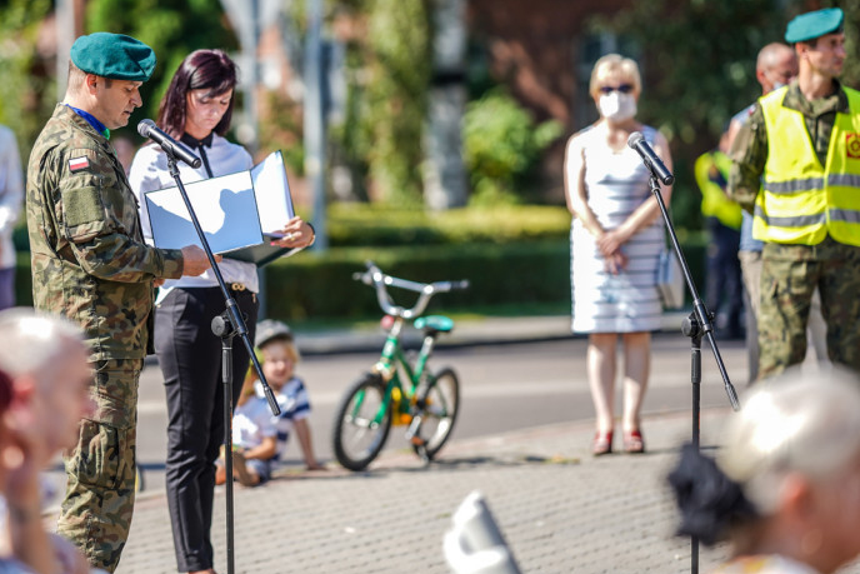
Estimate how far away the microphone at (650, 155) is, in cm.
1168.7
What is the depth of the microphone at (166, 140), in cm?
1040.6
